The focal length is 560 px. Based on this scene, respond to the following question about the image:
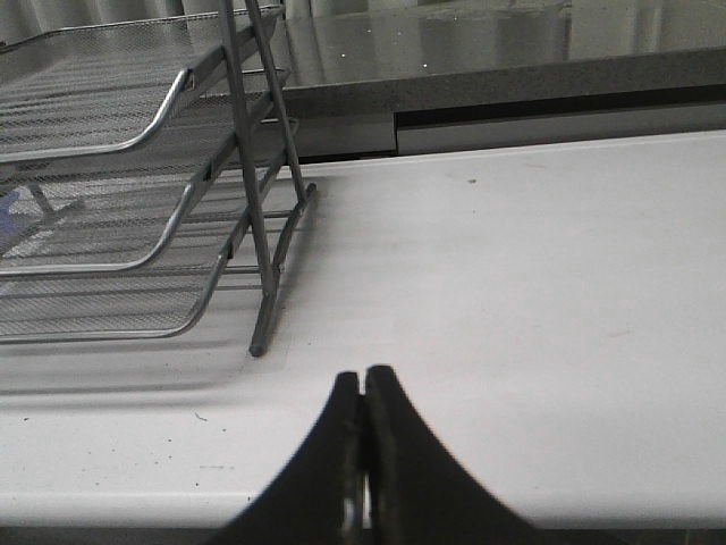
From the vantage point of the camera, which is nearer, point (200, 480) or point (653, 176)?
point (200, 480)

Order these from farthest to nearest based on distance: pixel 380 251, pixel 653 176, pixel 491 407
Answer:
1. pixel 653 176
2. pixel 380 251
3. pixel 491 407

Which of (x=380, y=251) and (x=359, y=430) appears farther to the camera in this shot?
(x=380, y=251)

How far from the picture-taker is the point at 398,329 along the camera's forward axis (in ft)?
1.321

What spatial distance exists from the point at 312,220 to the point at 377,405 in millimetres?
479

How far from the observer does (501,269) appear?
1.490ft

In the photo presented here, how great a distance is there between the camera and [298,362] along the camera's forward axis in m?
0.385

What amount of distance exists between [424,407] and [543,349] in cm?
9.3

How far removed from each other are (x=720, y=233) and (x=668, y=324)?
0.464 feet

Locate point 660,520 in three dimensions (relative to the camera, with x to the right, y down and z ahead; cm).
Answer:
(14.4, 12.5, 26.9)

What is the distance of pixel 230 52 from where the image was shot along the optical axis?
1.238 feet

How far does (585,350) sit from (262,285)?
235 millimetres

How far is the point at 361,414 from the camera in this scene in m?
0.092

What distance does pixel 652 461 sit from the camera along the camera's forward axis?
289mm

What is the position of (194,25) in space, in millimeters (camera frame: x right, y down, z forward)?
(-178, -253, 609)

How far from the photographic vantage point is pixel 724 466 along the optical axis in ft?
0.925

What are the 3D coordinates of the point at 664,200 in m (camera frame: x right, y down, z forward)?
(0.282, -0.055, 0.521)

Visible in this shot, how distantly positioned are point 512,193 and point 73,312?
41.7 cm

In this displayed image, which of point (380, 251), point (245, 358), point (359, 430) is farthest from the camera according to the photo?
point (380, 251)

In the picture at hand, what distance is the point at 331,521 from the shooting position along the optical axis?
0.209ft

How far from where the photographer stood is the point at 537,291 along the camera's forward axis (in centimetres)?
42.3

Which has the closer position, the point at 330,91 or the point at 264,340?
the point at 264,340

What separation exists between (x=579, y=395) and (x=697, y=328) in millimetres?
106
